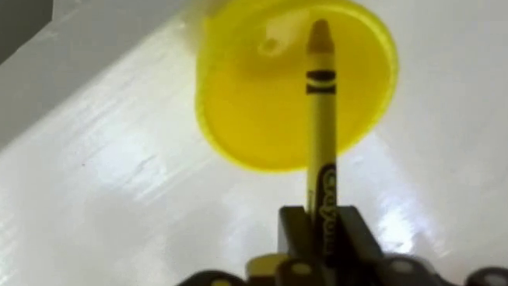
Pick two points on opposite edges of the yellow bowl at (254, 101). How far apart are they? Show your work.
Physical size ~ 5.9 cm
Edge pixels: (198, 122), (383, 23)
Size in the image = sqrt((383 - 198)**2 + (122 - 23)**2) = 210 px
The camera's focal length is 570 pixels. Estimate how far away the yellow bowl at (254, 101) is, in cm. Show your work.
Distance from the camera = focal length * physical size / size in the image = 570 * 5.9 / 210 = 16.0 cm
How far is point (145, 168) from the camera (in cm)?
21.7
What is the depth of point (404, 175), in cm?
25.7
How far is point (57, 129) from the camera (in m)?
0.195
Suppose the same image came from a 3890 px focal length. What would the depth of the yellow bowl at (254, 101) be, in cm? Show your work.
Distance from the camera = focal length * physical size / size in the image = 3890 * 5.9 / 210 = 109.3 cm
